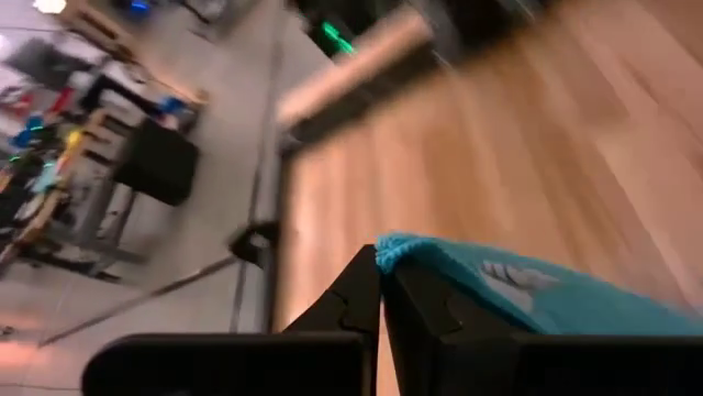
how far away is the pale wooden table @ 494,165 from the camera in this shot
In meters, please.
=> Estimated at 0.37 m.
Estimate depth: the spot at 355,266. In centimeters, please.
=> It's roughly 9 cm from the lens.
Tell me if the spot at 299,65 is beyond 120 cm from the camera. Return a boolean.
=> true
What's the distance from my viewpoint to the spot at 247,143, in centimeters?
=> Close to 280 cm.
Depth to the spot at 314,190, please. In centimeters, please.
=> Roughly 54 cm from the viewpoint.
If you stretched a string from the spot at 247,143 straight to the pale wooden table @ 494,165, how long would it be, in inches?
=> The distance is about 105 in.
